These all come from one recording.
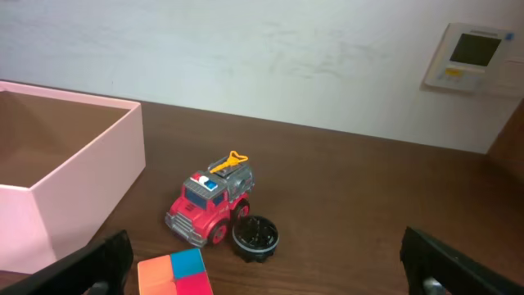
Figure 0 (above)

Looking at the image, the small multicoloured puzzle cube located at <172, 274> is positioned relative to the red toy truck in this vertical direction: down.
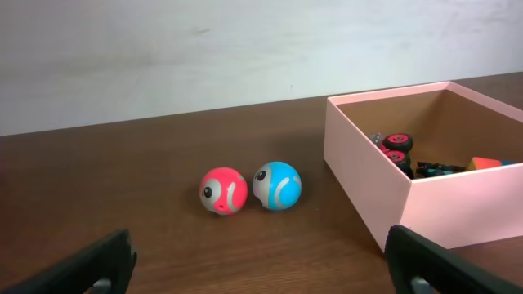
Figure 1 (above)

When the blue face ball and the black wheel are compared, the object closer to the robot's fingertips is the blue face ball.
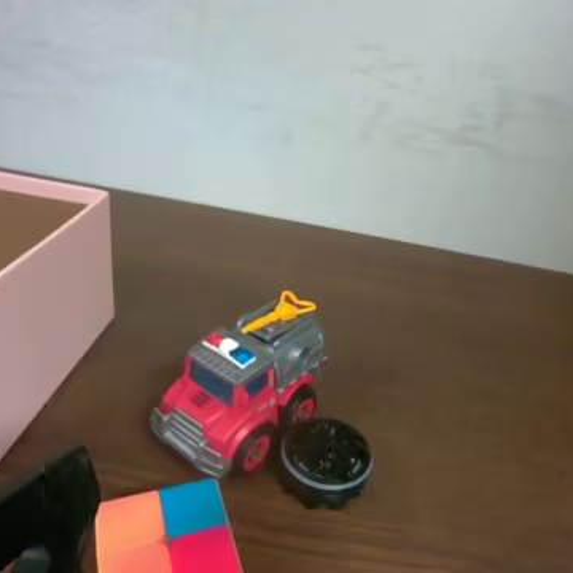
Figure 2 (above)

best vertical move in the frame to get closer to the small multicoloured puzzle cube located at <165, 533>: down
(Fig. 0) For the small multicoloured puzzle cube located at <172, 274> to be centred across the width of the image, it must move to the right.
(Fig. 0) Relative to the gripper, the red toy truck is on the left.
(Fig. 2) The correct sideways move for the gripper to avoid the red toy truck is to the right.
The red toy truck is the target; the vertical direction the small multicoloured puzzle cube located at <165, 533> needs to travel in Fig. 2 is up.
